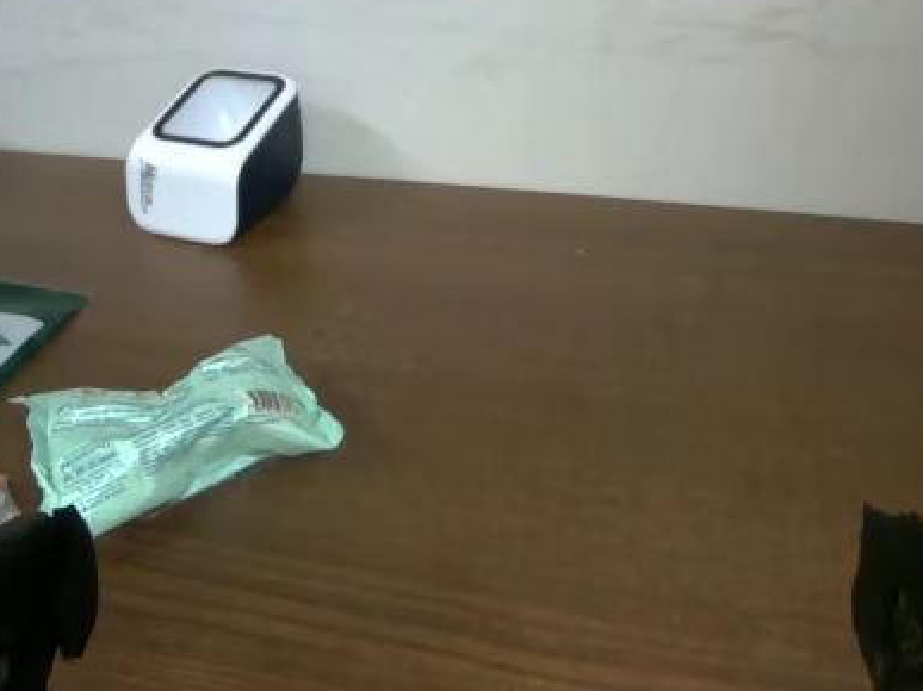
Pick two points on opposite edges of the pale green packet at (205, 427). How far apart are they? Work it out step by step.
Actual span ≈ 11.3 cm
Edge pixels: (36, 472), (315, 398)
Apparent span = √((315 − 36)² + (472 − 398)²) = 289 px
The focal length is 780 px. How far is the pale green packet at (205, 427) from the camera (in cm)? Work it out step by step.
Distance from the camera = focal length × actual span ÷ apparent span = 780 × 11.3 ÷ 289 = 30.5 cm
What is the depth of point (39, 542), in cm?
8.9
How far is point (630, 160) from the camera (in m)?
0.610
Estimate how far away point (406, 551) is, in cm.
30.9
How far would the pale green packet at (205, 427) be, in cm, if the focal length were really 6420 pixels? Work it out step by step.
Distance from the camera = focal length × actual span ÷ apparent span = 6420 × 11.3 ÷ 289 = 251.0 cm
